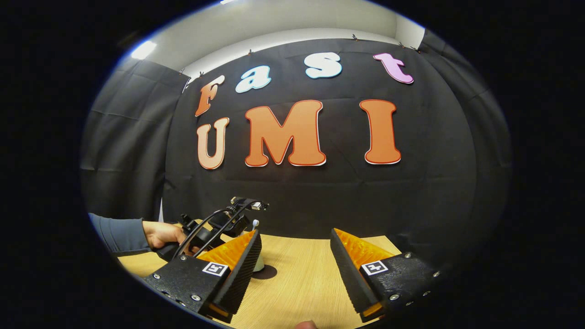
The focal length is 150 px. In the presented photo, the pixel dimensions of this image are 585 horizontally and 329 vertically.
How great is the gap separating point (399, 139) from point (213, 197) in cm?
97.3

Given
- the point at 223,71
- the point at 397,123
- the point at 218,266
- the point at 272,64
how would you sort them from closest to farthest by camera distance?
1. the point at 218,266
2. the point at 397,123
3. the point at 272,64
4. the point at 223,71

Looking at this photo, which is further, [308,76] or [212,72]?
[212,72]

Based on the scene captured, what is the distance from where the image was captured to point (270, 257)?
1.440ft

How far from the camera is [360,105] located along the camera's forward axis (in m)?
0.494

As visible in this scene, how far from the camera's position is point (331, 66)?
52.6 cm

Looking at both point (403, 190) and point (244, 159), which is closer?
point (403, 190)

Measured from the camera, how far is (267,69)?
644 mm

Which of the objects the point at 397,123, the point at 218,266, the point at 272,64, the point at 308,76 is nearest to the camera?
the point at 218,266

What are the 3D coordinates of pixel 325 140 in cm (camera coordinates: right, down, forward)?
(11.7, -12.1, 54.1)

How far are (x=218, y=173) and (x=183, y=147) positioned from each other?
0.415m

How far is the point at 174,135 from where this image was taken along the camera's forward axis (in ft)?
2.620

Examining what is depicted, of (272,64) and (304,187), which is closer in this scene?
(304,187)

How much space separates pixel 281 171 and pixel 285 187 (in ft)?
0.254

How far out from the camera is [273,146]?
1.977 feet

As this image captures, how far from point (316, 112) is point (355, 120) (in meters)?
0.159

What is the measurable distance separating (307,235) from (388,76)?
3.018ft

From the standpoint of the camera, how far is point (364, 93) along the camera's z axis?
48.7 centimetres

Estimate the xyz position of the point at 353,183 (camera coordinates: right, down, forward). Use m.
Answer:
(0.223, 0.064, 0.521)

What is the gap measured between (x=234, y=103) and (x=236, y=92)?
0.082 m

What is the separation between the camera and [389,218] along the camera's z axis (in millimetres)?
484

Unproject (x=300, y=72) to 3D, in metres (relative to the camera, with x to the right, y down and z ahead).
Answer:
(0.028, -0.536, 0.580)

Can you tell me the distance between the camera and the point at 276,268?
36.2cm
